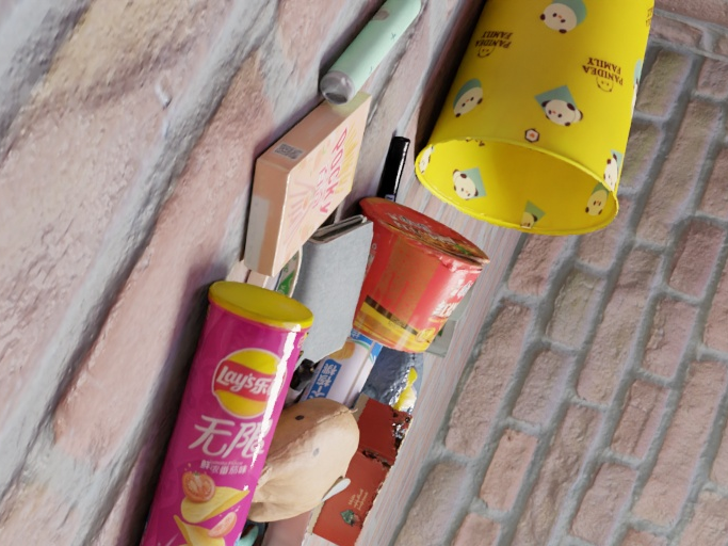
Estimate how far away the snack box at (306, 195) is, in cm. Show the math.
Edge pixels: (371, 100), (245, 241)
True size: about 13.8 cm
Size in pixels = sqrt((371 - 245)^2 + (241 - 100)^2) = 189 px
Focal length: about 980 px
Depth = focal length * true size / size in pixels = 980 * 13.8 / 189 = 71.6 cm
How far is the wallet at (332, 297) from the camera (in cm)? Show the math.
Edge pixels: (344, 219), (313, 362)
True size: about 12.8 cm
Size in pixels = sqrt((344 - 313)^2 + (362 - 219)^2) = 146 px
Depth = focal length * true size / size in pixels = 980 * 12.8 / 146 = 85.9 cm
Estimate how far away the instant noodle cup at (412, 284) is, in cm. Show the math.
Edge pixels: (407, 206), (407, 352)
True size: about 14.2 cm
Size in pixels = 352 - 206 = 146 px
Depth = focal length * true size / size in pixels = 980 * 14.2 / 146 = 95.3 cm
